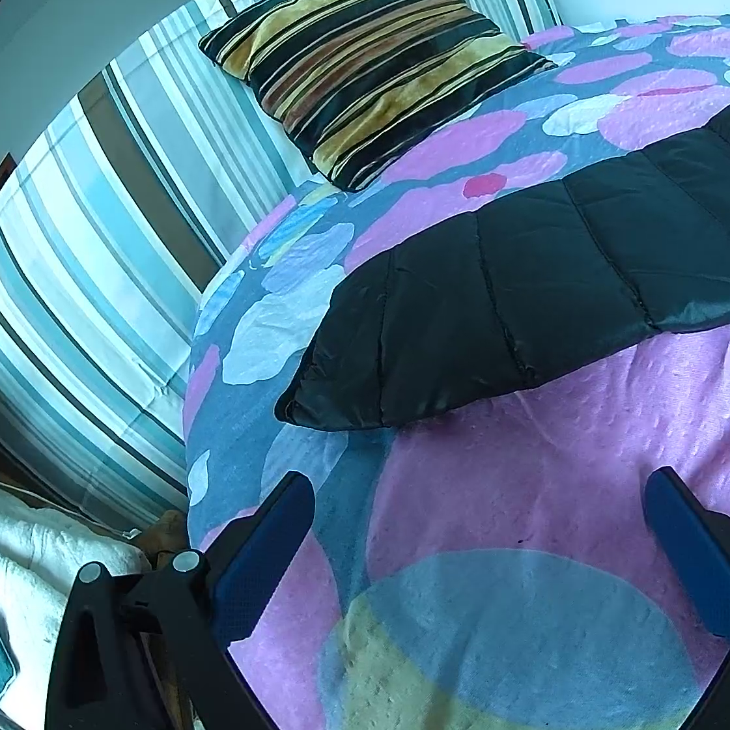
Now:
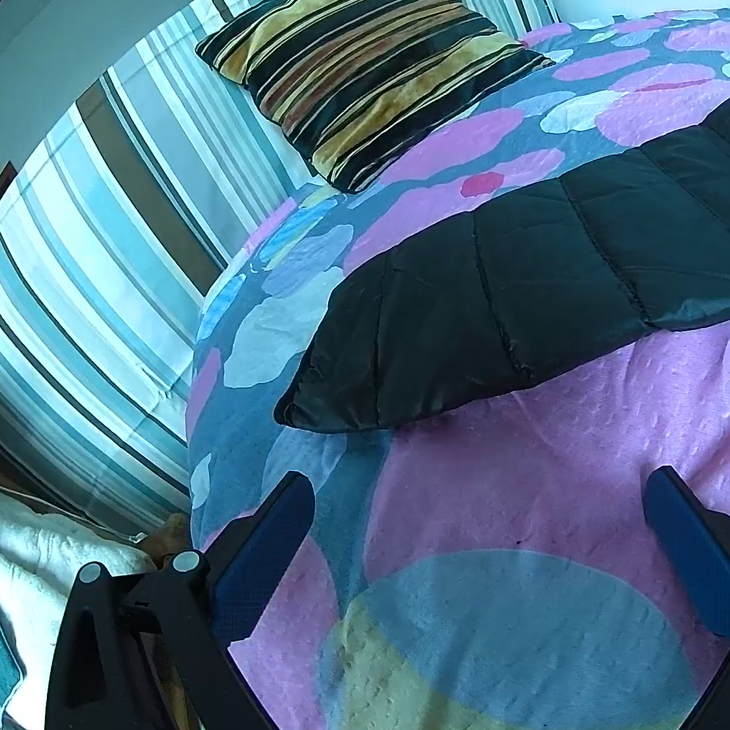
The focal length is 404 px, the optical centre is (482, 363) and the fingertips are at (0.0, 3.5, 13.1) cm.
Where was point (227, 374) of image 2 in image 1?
[226, 370]
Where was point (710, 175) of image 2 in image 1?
[712, 179]
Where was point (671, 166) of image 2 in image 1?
[673, 169]
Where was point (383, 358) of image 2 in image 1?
[387, 357]
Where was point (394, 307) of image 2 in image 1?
[398, 307]
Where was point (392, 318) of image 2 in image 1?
[396, 317]
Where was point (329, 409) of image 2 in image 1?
[332, 407]
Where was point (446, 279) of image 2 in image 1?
[450, 279]
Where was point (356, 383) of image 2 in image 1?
[360, 382]
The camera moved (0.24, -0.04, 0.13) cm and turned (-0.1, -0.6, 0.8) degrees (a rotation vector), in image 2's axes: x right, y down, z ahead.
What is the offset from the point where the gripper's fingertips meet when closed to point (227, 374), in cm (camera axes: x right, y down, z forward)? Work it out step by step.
Same point in image 1: (226, 370)
Lens distortion: too large to triangulate
Depth ≈ 23.2 cm
Right of the camera ≈ -17.1 cm
Down from the camera ≈ 0.7 cm
From the fingertips = (right, down, depth) - fingertips = (-17.1, 0.7, 23.2) - (0.0, 3.5, 13.1) = (-17.1, -2.8, 10.1) cm
Would the fingertips close on that exact spot? no
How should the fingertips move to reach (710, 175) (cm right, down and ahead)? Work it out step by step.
Same point in image 1: (712, 179)
Lens distortion: too large to triangulate
Depth ≈ 14.5 cm
Right of the camera ≈ 10.2 cm
Down from the camera ≈ -8.4 cm
From the fingertips = (right, down, depth) - fingertips = (10.2, -8.4, 14.5) - (0.0, 3.5, 13.1) = (10.2, -11.9, 1.4) cm
Would the fingertips close on that exact spot? no
